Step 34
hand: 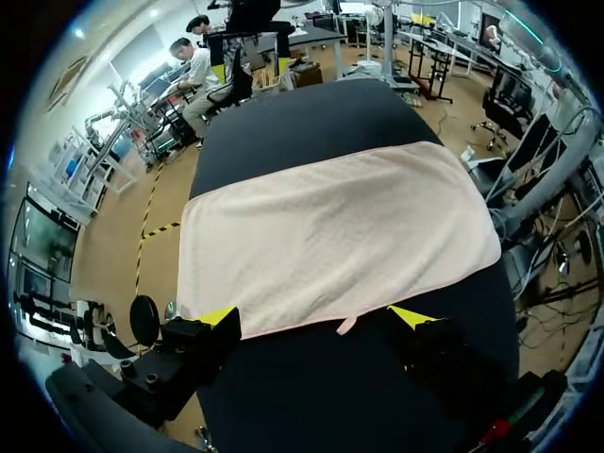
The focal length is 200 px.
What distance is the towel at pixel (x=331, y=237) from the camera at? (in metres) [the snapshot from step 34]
approximately 0.35m
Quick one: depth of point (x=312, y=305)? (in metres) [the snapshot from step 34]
approximately 0.31m
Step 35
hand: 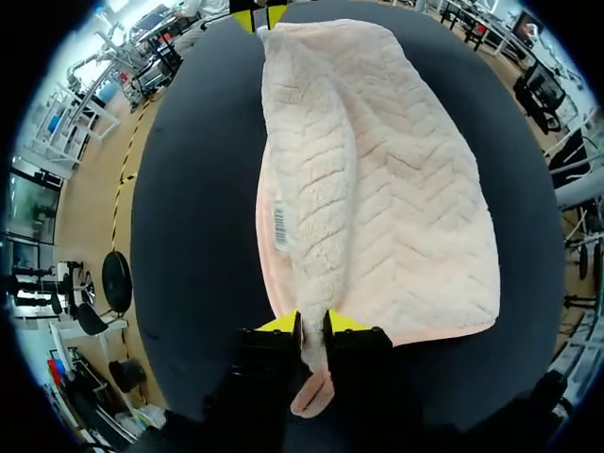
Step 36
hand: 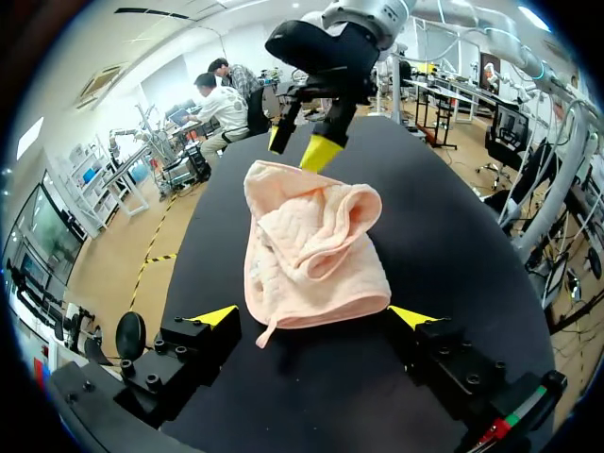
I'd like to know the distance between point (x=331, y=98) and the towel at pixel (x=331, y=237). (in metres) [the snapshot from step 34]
approximately 0.48m
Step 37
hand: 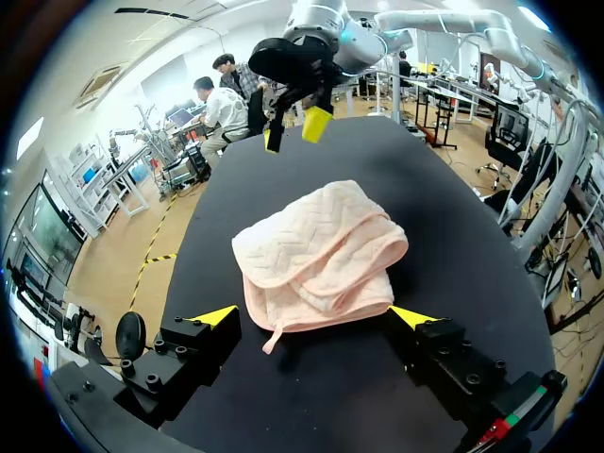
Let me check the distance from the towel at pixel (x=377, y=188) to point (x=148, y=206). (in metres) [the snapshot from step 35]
approximately 0.25m
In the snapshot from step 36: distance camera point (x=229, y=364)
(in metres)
approximately 0.22m
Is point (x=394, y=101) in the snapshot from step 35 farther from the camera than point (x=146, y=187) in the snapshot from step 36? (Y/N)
N
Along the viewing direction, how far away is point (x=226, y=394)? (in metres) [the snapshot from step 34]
approximately 0.27m
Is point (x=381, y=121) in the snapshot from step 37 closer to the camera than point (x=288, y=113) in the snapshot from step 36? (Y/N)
N
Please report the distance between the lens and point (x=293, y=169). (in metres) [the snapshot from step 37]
approximately 0.50m
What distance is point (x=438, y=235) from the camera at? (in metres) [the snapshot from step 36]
approximately 0.30m
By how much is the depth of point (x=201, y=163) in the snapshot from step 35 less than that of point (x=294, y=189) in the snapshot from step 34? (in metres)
0.23m
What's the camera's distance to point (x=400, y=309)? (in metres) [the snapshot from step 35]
approximately 0.12m
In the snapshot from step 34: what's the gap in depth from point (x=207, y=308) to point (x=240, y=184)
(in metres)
approximately 0.10m
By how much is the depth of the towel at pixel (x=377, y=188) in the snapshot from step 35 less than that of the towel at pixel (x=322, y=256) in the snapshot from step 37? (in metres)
0.09m
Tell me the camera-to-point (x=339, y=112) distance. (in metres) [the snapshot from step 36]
approximately 0.16m
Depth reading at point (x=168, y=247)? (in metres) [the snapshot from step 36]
approximately 1.52m
